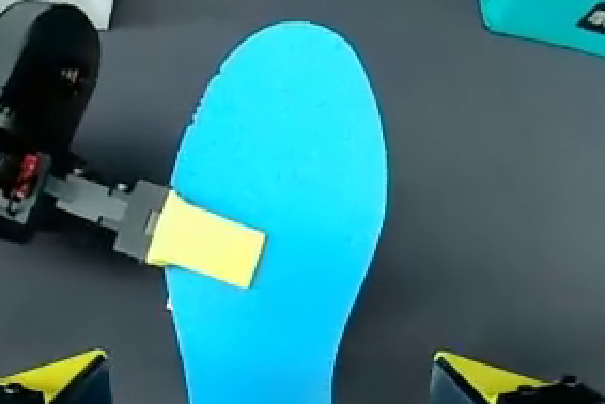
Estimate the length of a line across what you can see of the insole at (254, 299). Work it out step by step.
Actual span ≈ 6.6 cm
Opposite edges: (170, 296), (352, 304)
Span in the image = √((352 - 170)² + (304 - 296)²) = 182 px
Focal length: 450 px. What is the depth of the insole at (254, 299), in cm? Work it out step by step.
Depth = focal length × actual span / span in the image = 450 × 6.6 / 182 = 16.3 cm
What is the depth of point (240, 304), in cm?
15.9
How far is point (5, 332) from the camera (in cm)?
37.7
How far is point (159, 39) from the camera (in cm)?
42.7
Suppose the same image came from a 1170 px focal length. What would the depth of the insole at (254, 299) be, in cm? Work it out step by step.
Depth = focal length × actual span / span in the image = 1170 × 6.6 / 182 = 42.4 cm
